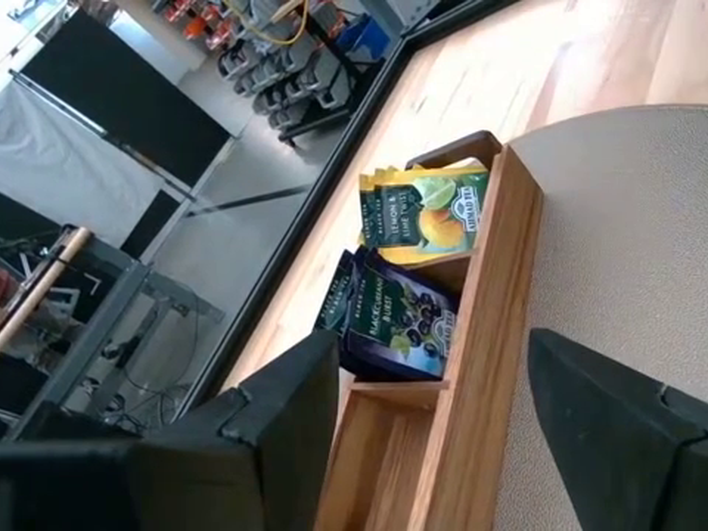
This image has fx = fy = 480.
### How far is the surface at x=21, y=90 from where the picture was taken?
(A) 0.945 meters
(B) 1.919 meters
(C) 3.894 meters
(C)

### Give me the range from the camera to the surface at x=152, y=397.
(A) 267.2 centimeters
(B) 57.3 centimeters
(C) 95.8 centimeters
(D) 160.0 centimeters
(A)

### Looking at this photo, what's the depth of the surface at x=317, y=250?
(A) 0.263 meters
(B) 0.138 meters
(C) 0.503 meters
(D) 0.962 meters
(C)

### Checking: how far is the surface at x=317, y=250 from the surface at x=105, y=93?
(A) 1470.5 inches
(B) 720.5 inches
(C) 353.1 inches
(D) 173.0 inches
(D)

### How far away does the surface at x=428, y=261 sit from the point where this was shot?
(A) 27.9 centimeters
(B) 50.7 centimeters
(A)

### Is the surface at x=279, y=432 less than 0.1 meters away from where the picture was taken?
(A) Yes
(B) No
(A)

